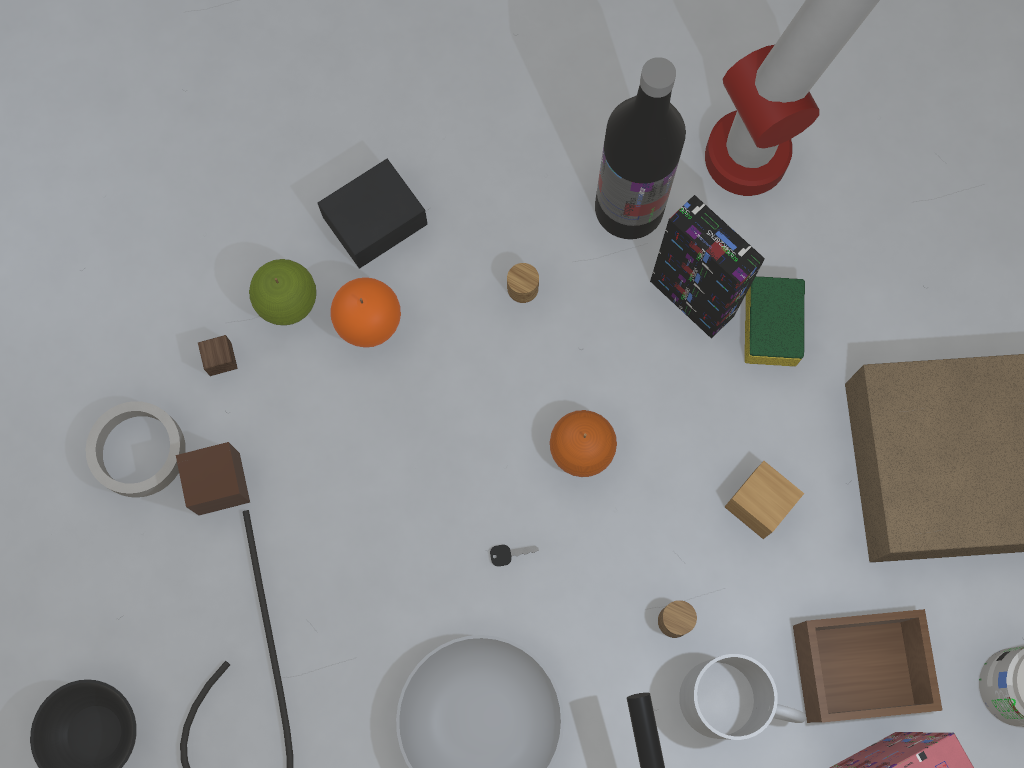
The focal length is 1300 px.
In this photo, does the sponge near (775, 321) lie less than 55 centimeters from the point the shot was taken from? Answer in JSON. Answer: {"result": false}
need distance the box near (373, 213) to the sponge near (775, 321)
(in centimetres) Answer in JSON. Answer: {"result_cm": 44}
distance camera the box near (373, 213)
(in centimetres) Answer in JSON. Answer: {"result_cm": 137}
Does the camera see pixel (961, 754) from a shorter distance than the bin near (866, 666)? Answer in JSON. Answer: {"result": true}
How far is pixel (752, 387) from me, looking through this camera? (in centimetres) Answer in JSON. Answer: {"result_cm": 137}
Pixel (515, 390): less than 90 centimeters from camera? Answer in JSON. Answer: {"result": false}
